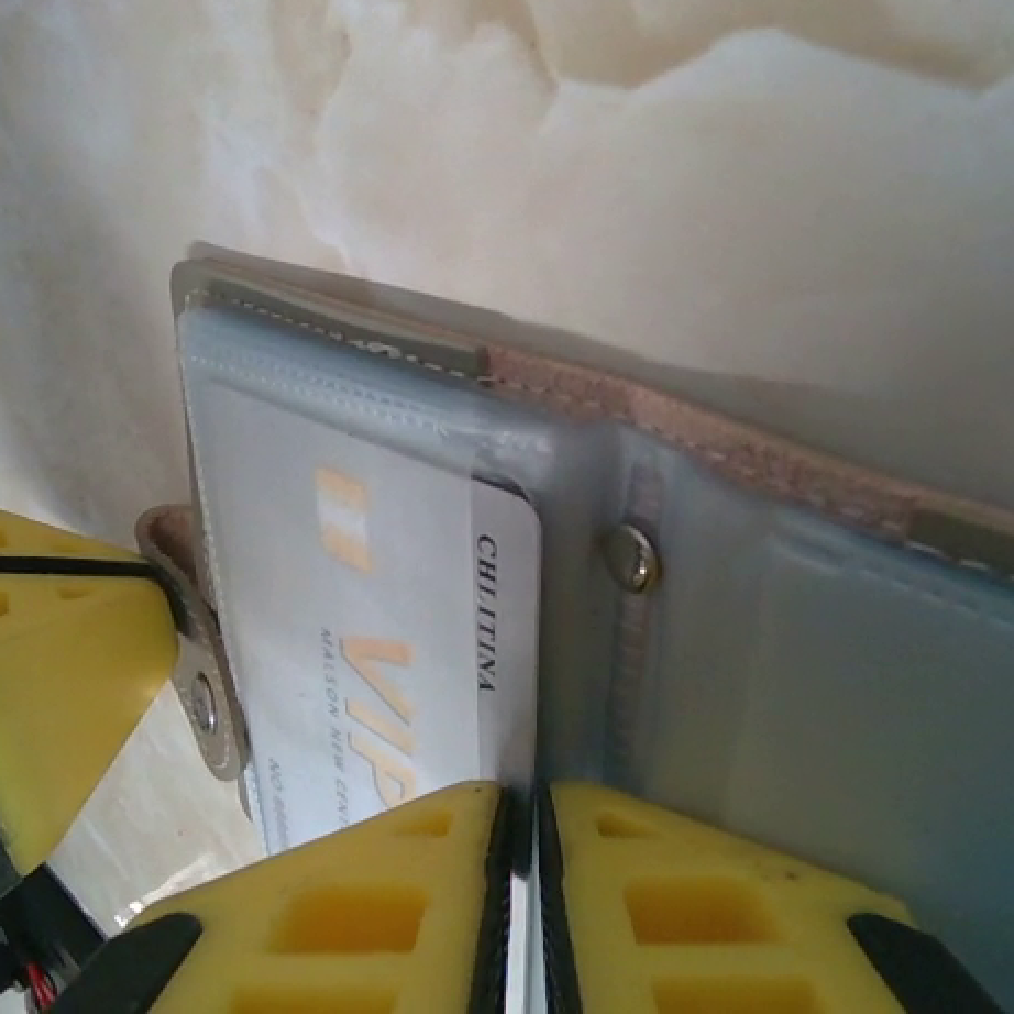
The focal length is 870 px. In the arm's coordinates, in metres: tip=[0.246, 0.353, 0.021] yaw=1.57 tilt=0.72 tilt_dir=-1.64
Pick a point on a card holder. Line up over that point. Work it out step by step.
Card holder: pixel (953, 700)
Going straight down, the gripper lands at: (527, 822)
Offset right in the image ~ 0.037 m
Offset up in the image ~ 0.032 m
Image right, in the arm's axes = (cos(yaw), sin(yaw)) = (cos(1.57), sin(1.57)) = (0.001, 1.000)
Image up, in the arm's axes = (-sin(yaw), cos(yaw)) = (-1.000, 0.001)
Move = offset right * image right + offset up * image up = 0.037 * (0.001, 1.000) + 0.032 * (-1.000, 0.001) = (-0.032, 0.037) m
Target = tip + move = (0.246, 0.353) + (-0.032, 0.037) = (0.214, 0.390) m
Distance to move = sqrt((-0.032)**2 + 0.037**2) = 0.049 m
Lined up to begin with (within 0.02 m)? 0.049 >= 0.02, so no
